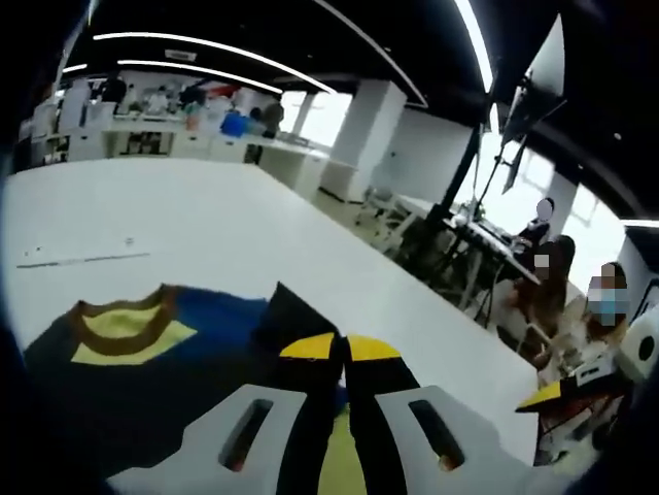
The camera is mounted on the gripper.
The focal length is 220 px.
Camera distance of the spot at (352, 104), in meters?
3.886 meters.

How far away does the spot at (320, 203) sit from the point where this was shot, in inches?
It's roughly 139.4 inches from the lens.

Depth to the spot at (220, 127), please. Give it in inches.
It's about 72.5 inches away.

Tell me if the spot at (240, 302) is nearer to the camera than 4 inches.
No.

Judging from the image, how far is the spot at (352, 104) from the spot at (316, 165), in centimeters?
About 213.1 centimeters, straight-line.

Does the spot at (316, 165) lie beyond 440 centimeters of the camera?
No.

